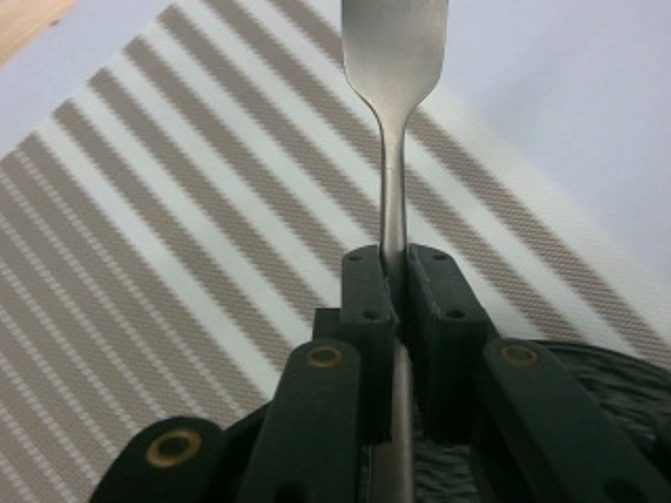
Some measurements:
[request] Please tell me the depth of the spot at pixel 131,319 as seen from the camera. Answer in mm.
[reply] 199
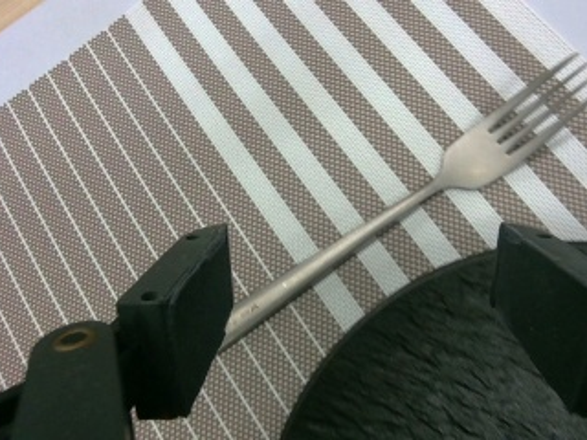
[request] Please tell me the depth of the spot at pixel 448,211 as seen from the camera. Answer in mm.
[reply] 158
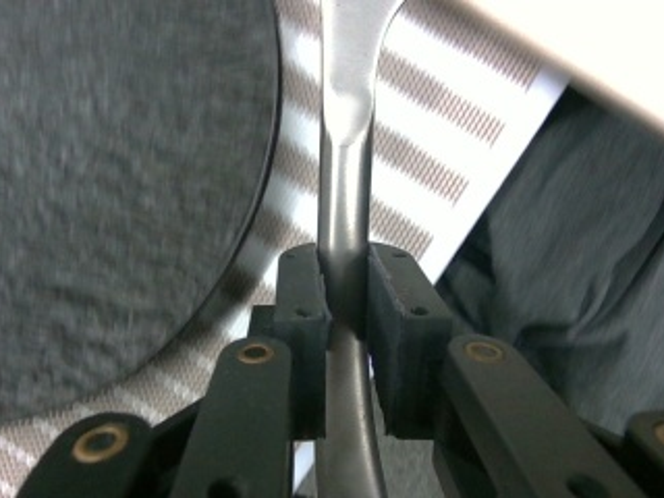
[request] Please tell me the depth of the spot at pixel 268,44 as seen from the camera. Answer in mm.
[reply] 131
